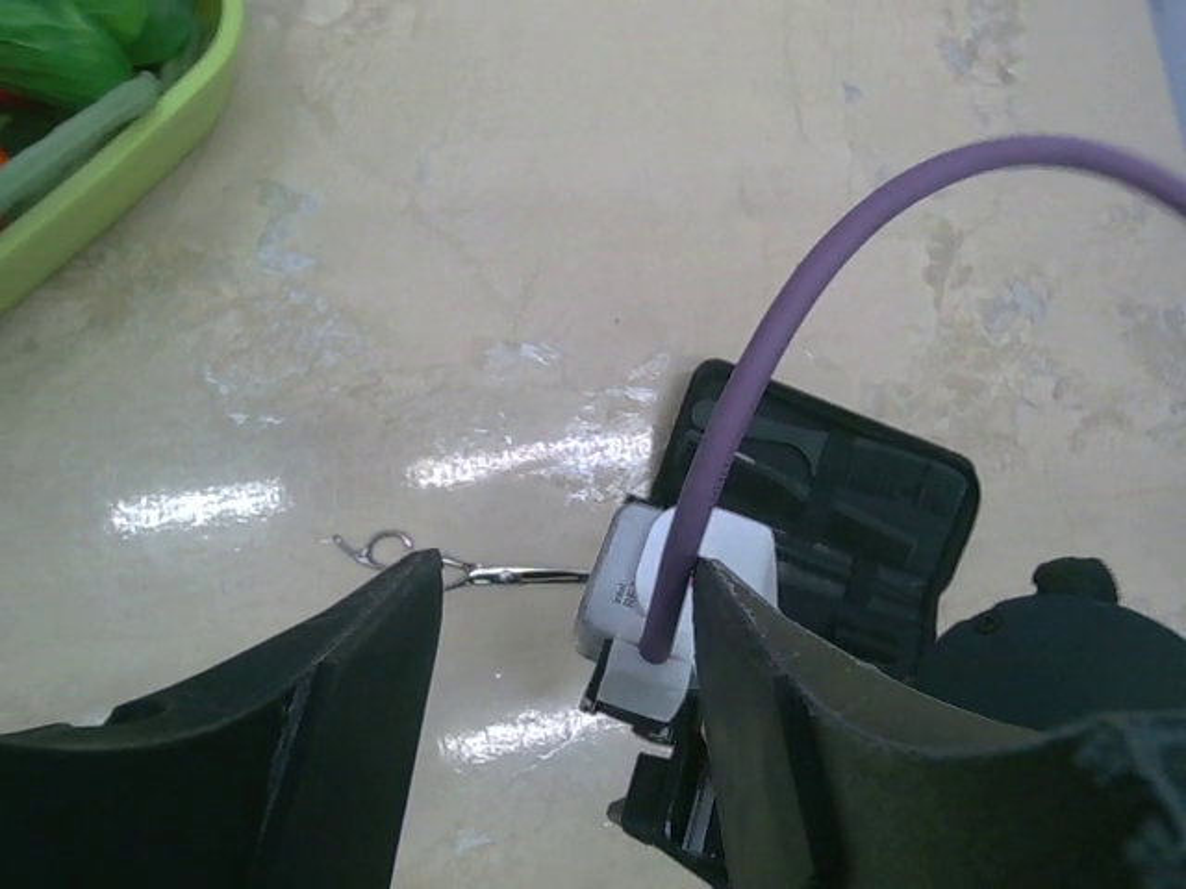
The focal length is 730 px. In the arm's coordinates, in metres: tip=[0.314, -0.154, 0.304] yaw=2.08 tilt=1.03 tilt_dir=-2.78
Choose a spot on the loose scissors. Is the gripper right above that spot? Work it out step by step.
Loose scissors: at (521, 576)
Going straight down, the gripper lands at: (464, 574)
Gap right in the picture ≈ 0.035 m
Gap up in the picture ≈ -0.001 m
Picture right, in the arm's axes = (cos(yaw), sin(yaw)) = (cos(2.08), sin(2.08)) = (-0.487, 0.873)
Picture up, in the arm's axes = (-sin(yaw), cos(yaw)) = (-0.873, -0.487)
Move = gap right × picture right + gap up × picture up = 0.035 × (-0.487, 0.873) + (-0.001) × (-0.873, -0.487) = (-0.016, 0.031) m
New position = tip + move = (0.314, -0.154) + (-0.016, 0.031) = (0.298, -0.123) m
Distance to move = √((-0.016)² + 0.031²) = 0.035 m
Lined up (within 0.02 m)? 0.035 ≥ 0.02, so no
